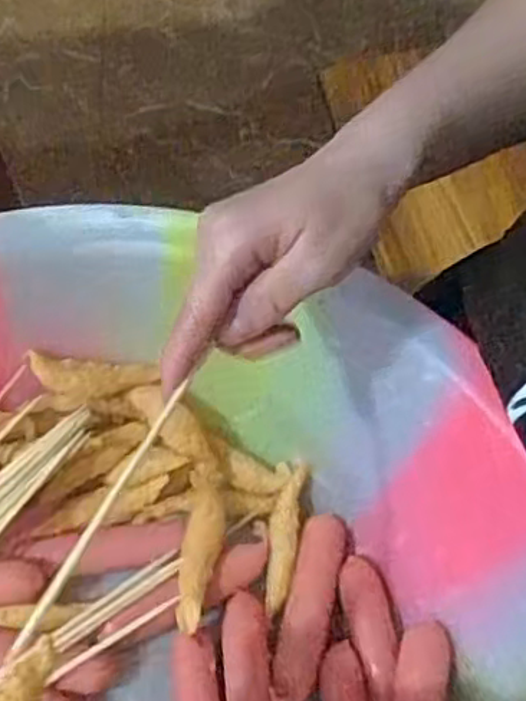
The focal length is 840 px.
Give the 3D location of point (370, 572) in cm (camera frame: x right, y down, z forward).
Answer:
(5.7, 12.0, 49.5)

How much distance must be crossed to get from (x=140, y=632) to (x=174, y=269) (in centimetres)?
19.4

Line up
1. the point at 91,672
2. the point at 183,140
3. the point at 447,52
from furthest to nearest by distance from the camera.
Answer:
the point at 183,140
the point at 91,672
the point at 447,52

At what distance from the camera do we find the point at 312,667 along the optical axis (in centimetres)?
46.9

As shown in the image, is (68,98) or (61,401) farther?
(68,98)

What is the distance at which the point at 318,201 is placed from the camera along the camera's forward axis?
0.339 meters

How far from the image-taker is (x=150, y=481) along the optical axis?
495 mm

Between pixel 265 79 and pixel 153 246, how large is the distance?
932 mm

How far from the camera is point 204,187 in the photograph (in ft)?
4.197

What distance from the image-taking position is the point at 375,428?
468 mm

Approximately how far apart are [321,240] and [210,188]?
0.976 metres

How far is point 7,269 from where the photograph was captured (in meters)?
0.418

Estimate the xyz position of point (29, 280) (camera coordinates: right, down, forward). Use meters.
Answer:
(-0.121, -0.036, 0.424)

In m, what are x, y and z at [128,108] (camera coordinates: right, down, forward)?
(-0.214, -0.386, 1.287)

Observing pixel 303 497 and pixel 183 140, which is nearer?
pixel 303 497

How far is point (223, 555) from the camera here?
487 millimetres

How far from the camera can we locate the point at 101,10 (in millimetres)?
1354

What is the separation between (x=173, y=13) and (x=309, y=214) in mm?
1084

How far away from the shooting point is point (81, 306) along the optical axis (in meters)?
0.444

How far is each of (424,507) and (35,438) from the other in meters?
0.216

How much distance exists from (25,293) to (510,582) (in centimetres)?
27.4

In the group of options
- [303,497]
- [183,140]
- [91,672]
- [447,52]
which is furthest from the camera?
[183,140]

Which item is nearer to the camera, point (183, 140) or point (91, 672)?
point (91, 672)
